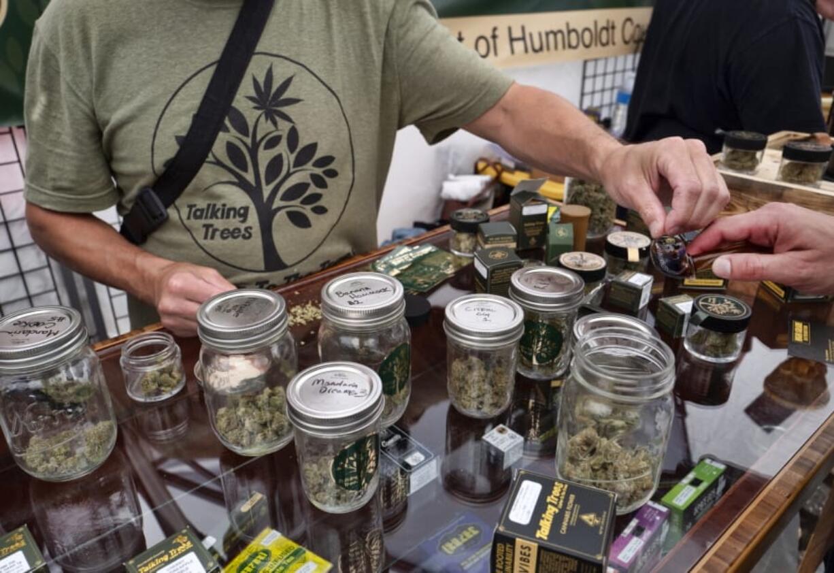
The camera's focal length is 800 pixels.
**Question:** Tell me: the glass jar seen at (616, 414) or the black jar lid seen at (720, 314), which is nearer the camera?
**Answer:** The glass jar is closer to the camera.

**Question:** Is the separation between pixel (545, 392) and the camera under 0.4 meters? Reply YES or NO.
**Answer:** NO

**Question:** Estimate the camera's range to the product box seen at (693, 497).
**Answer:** Looks like 0.718 meters.

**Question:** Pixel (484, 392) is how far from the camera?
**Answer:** 0.794 meters from the camera.

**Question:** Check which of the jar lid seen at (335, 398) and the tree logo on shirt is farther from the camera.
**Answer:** The tree logo on shirt, I'd say.

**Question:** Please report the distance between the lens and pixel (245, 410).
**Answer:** Pixel (245, 410) sits about 0.748 meters away.

